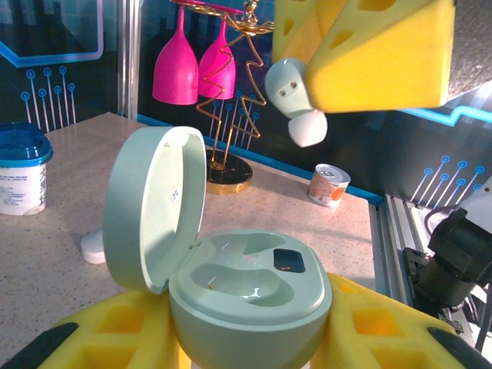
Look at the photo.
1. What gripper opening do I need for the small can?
0.070 metres
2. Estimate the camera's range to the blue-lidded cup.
0.378 metres
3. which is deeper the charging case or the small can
the small can
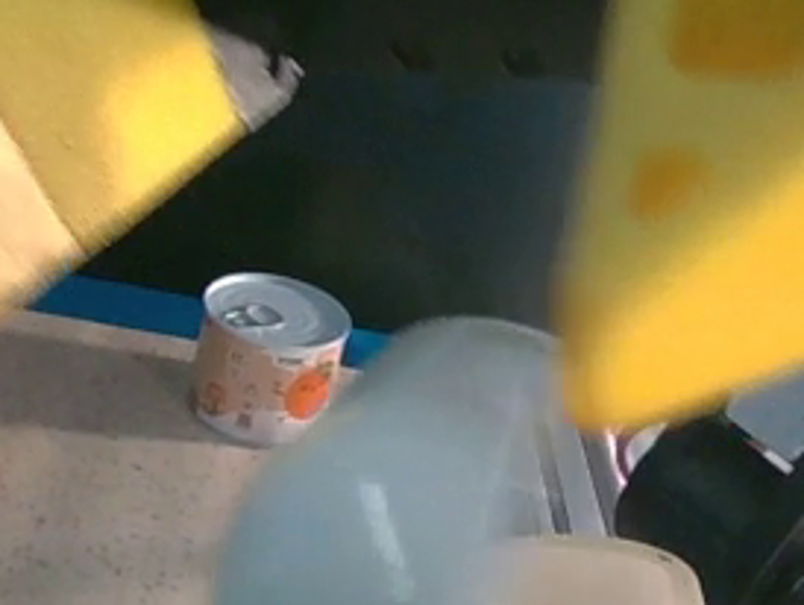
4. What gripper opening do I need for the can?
0.069 metres
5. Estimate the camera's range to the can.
0.565 metres
